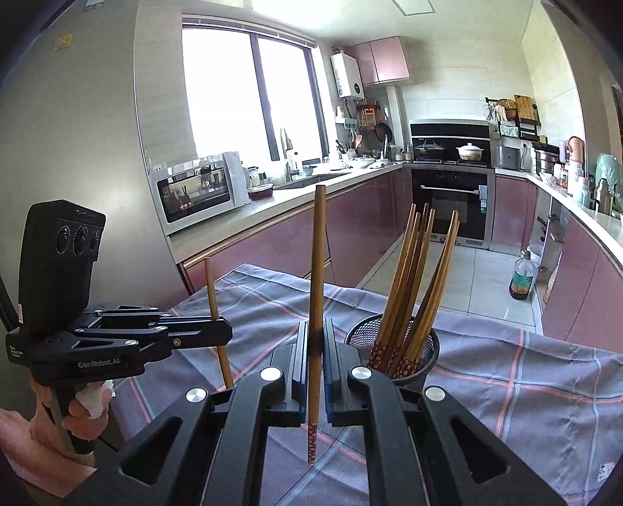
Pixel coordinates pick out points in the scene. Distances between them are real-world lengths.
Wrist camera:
Point (222,75) and point (441,398) are 188 centimetres apart.
The scene depth at point (279,83) is 159 centimetres.
The difference in camera distance, point (347,244) minus point (441,398), is 135 centimetres.
From the viewpoint of this photo, point (479,310) is 125 centimetres away.
Along the camera's viewing axis, point (399,127) is 224 centimetres out.
